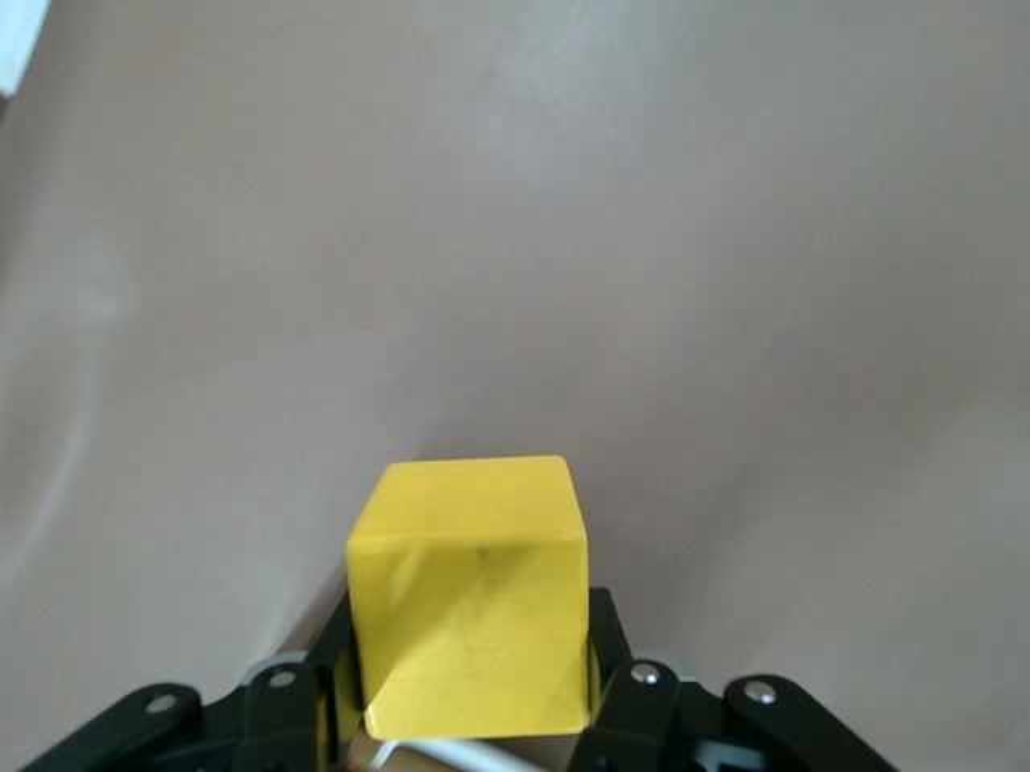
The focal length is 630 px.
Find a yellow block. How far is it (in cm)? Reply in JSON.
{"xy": [467, 550], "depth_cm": 12.5}
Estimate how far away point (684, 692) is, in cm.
11.4
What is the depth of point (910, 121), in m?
0.428
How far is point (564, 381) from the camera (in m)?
0.484
